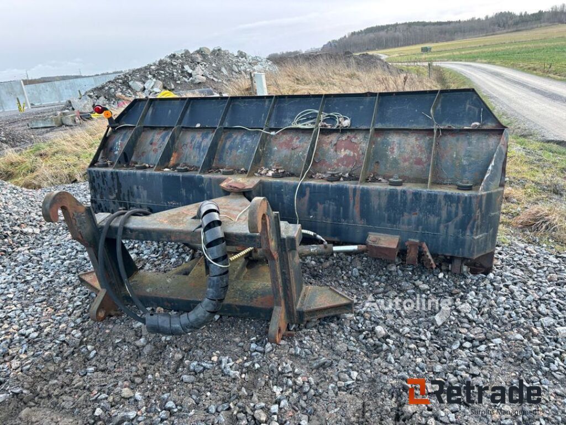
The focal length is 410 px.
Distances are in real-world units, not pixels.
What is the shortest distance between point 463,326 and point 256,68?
24.3 meters

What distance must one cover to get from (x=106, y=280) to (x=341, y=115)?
2845 mm

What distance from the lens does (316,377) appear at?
2.77 m

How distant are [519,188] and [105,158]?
20.7ft

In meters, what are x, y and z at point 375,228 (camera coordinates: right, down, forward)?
(0.85, 0.15, 3.71)

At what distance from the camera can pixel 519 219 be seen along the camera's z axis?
5262 mm

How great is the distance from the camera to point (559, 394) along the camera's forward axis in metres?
2.53

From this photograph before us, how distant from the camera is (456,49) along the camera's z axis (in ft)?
185

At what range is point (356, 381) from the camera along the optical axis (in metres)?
2.71

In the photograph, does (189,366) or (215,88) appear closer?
(189,366)

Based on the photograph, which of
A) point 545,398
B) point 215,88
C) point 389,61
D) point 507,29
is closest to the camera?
point 545,398

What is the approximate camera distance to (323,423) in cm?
244

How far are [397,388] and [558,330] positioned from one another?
141cm

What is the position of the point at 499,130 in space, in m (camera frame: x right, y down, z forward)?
(1.93, -0.73, 3.61)

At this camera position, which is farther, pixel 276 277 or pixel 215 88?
pixel 215 88

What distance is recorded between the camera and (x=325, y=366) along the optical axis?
9.39 feet

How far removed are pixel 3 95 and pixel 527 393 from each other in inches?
1541

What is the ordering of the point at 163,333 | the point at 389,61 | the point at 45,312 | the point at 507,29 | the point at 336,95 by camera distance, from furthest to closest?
1. the point at 507,29
2. the point at 389,61
3. the point at 336,95
4. the point at 45,312
5. the point at 163,333

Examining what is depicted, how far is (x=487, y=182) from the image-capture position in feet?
11.0

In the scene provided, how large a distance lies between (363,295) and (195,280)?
4.95 ft

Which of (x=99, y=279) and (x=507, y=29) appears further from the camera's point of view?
(x=507, y=29)

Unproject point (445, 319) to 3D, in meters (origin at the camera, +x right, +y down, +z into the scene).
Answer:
(1.30, 0.85, 3.23)

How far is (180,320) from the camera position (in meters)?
2.94
